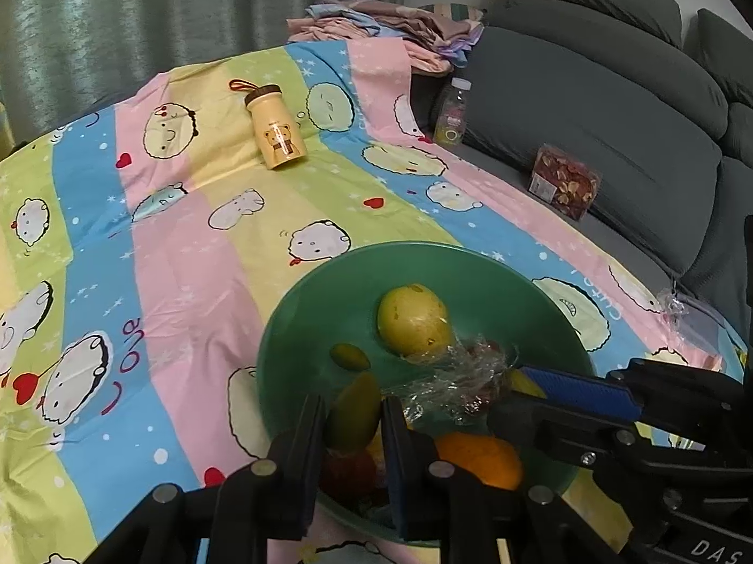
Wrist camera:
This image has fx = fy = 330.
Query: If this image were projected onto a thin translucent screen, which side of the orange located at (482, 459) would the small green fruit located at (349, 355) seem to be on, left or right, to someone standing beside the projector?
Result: left
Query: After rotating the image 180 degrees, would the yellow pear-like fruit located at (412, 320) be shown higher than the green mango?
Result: no
